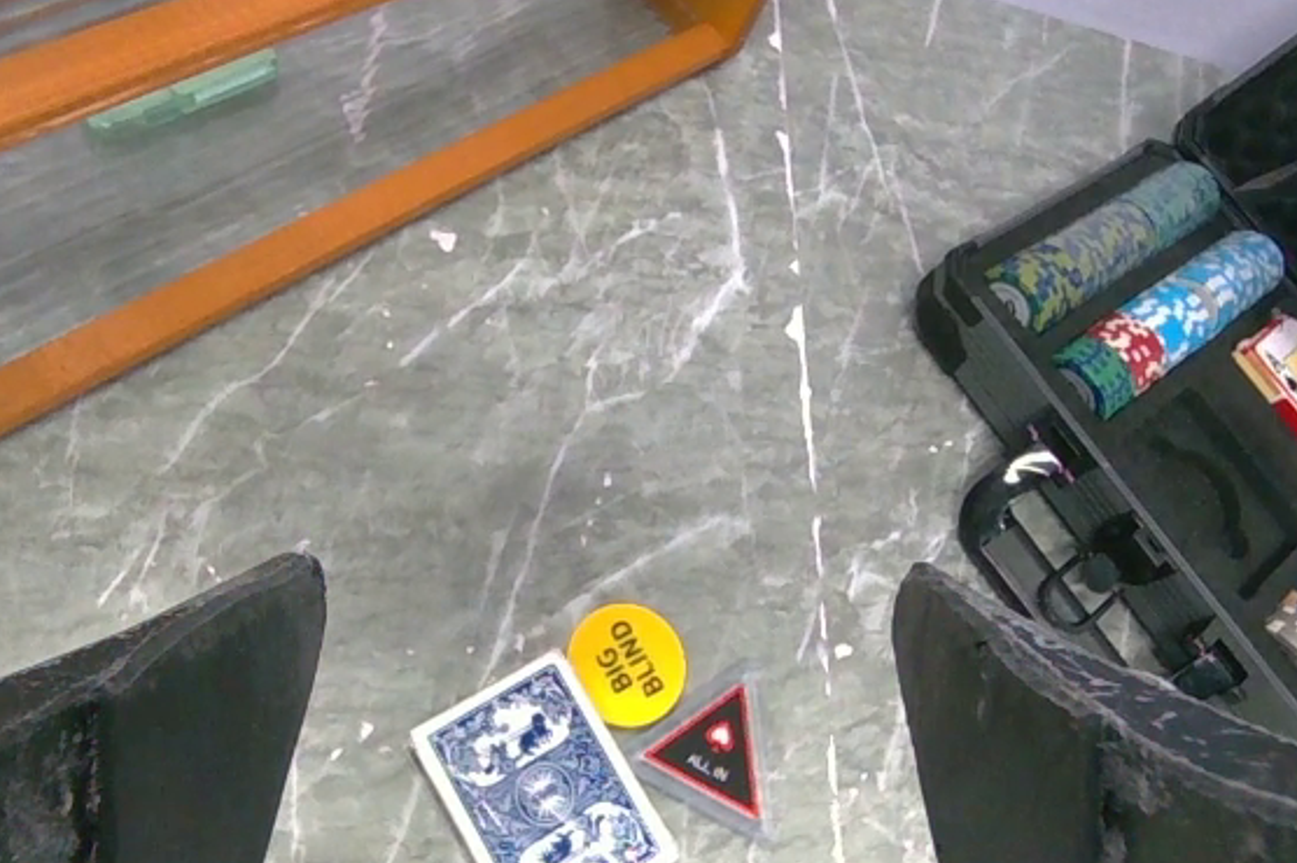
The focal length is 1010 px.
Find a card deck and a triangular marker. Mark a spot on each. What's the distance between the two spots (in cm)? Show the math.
Card deck: at (568, 836), depth ≈ 36.3 cm
Triangular marker: at (698, 759), depth ≈ 40.0 cm
Gap across the image ≈ 5.2 cm
Depth gap = 40.0 - 36.3 = 3.7 cm
Distance = √(gap across the image² + depth gap²) = √(5.2² + 3.7²) = 6.4 cm
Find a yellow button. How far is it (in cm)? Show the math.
Position in the image: (628, 658)
Edge pixels: (601, 610), (662, 717)
Size in the image = √((662 - 601)² + (717 - 610)²) = 123 px
Real size ≈ 5.0 cm
Distance = focal length · real size / size in the image = 1010 · 5.0 / 123 = 41.1 cm
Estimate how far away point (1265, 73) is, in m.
0.571
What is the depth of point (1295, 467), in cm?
50.4
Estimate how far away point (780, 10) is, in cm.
59.8
